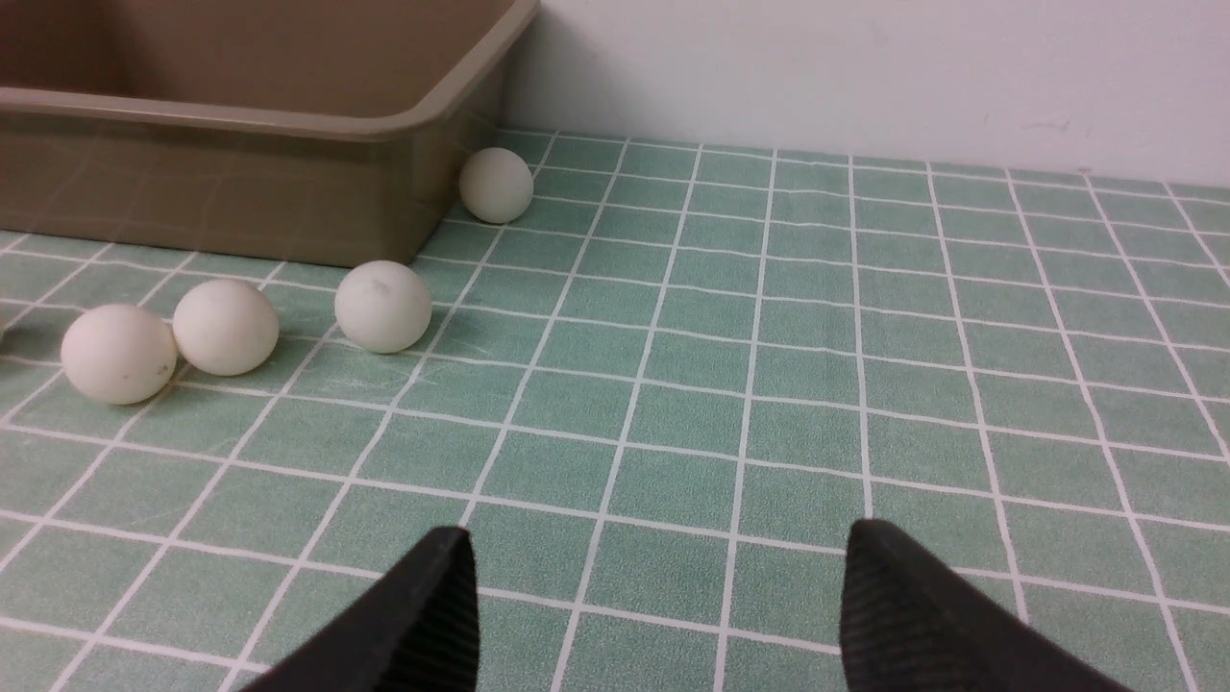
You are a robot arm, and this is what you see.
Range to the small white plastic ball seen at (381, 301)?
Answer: The camera is 35.7 centimetres from the small white plastic ball seen at (381, 301).
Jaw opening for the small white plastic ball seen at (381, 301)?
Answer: About 3.9 centimetres, judging by the image.
